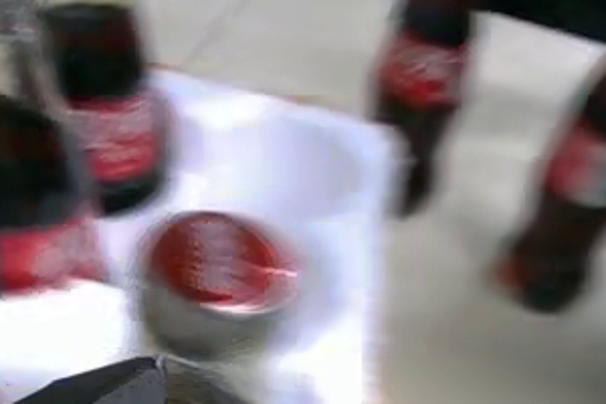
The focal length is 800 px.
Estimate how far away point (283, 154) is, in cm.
33.7
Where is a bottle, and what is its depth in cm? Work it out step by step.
Pixel: (423, 67)
Opposite edges: (390, 38), (466, 57)
Span in pixels = √((466 − 390)² + (57 − 38)²) = 78 px
Physical span ≈ 4.1 cm
Distance from the camera = focal length × physical span ÷ span in pixels = 800 × 4.1 ÷ 78 = 42.1 cm
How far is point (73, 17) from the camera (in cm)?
28.3
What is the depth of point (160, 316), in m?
0.147
